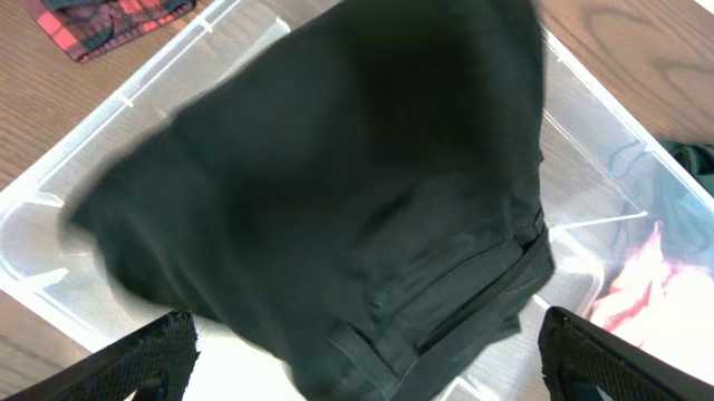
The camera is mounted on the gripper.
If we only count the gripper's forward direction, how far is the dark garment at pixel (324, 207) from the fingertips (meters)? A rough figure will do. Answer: 0.12 meters
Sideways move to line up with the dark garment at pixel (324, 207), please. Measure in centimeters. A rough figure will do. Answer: Left: 2 centimeters
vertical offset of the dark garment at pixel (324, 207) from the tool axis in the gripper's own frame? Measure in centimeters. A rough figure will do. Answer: Down: 3 centimeters
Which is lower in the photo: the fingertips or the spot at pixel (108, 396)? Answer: The spot at pixel (108, 396)
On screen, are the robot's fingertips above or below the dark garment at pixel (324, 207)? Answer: Below
